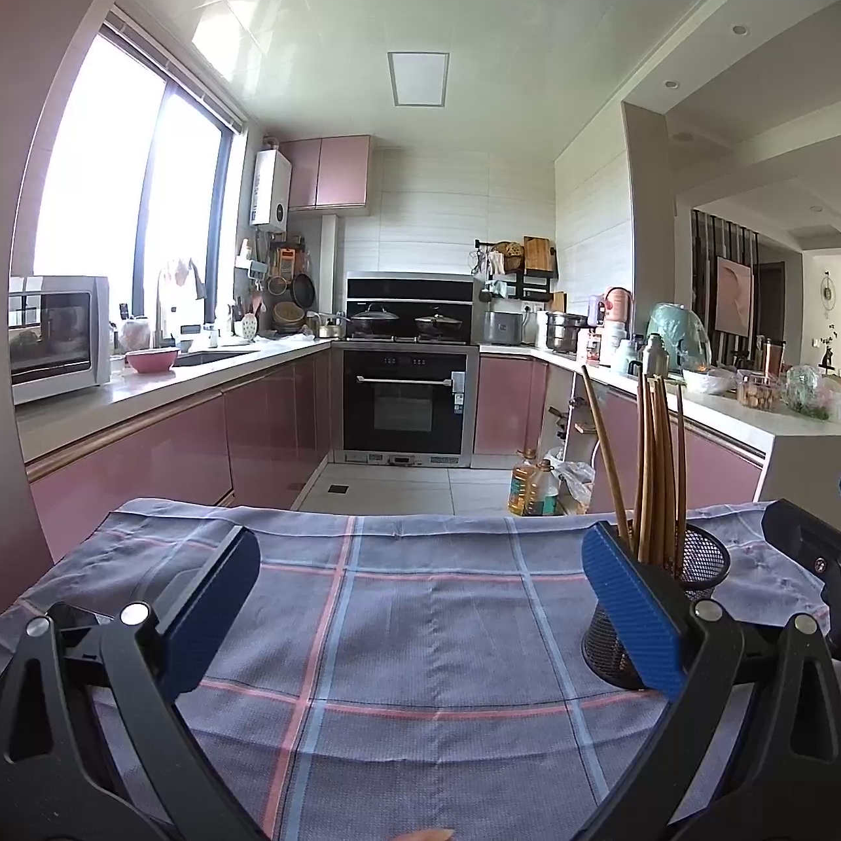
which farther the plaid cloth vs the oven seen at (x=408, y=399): oven
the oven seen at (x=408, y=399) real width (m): 0.8
